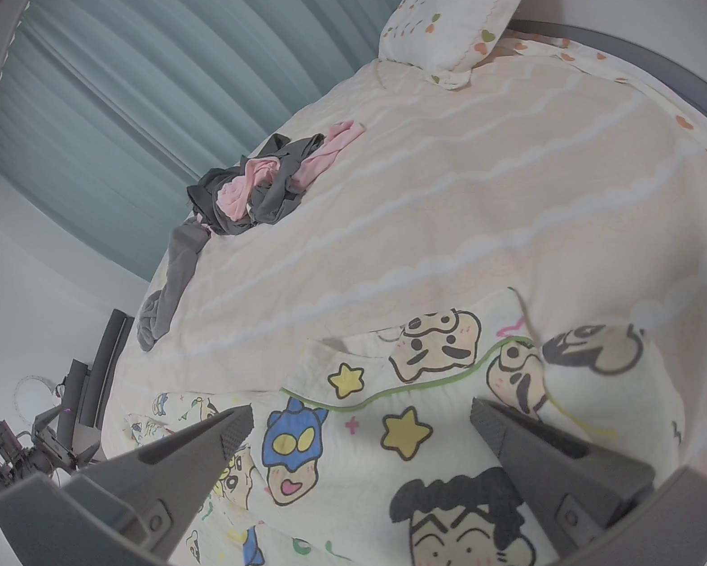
### Which one is less deep in the scene, point (x=267, y=149) or point (x=345, y=372)?
point (x=345, y=372)

### What is the depth value of point (x=509, y=250) (cm)? Number only.
12.2

### How far from the camera would you say point (x=517, y=212) is (cm)? Number only.
13.0

### Depth estimate for point (x=296, y=294), please. (in cm) Number only.
21.3

